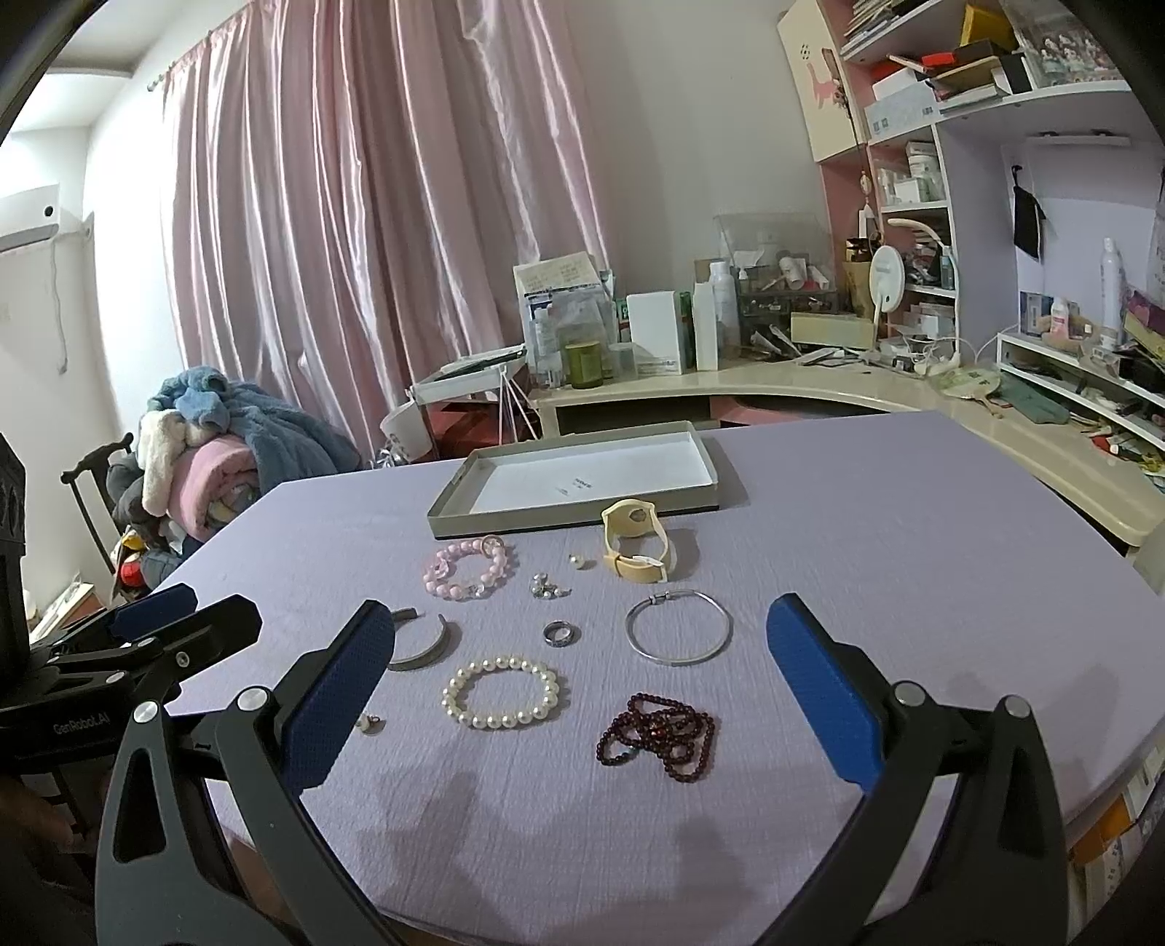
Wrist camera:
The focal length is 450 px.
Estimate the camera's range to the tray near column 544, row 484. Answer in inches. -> 21.1 in
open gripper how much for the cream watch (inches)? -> 2.3 in
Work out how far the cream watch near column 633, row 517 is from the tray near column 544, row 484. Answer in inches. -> 6.9 in
